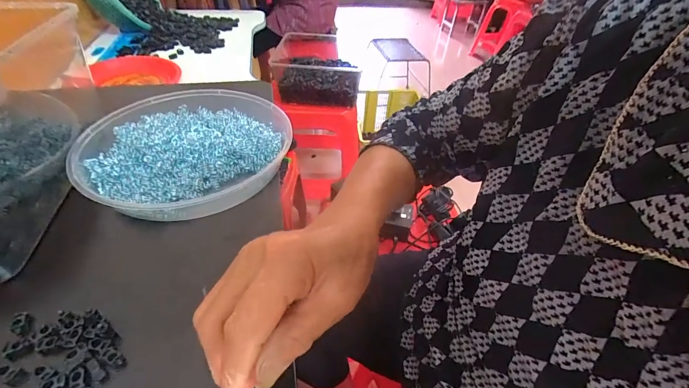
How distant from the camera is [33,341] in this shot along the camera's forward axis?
0.239 metres

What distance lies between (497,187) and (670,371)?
136 millimetres

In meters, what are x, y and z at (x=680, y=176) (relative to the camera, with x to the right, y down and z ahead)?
(0.145, -0.007, 0.140)

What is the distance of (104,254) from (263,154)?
18.8 centimetres

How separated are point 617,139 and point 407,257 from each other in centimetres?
36.5

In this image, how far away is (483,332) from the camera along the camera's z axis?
0.254 m

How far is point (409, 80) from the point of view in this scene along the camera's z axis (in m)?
2.086

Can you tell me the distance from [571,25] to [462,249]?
173mm

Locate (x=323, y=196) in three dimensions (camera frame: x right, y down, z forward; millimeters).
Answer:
(-82, 11, 1257)

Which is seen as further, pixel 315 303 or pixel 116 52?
pixel 116 52

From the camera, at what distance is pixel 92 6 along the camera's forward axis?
0.970 m

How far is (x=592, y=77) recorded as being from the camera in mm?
188

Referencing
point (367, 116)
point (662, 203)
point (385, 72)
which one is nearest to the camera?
point (662, 203)

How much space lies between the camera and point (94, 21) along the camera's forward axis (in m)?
1.030

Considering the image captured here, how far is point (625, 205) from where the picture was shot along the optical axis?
15.6cm

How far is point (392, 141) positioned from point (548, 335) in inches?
7.75

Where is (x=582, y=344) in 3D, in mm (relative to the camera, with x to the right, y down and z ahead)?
(134, 84, 183)

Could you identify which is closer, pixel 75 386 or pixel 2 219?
pixel 75 386

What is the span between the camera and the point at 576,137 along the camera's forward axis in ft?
0.646

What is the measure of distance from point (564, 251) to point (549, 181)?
44 mm

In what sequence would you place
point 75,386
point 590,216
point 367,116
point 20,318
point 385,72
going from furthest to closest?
point 385,72 → point 367,116 → point 20,318 → point 75,386 → point 590,216

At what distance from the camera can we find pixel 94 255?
305mm

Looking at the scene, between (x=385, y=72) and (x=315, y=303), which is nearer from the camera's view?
(x=315, y=303)
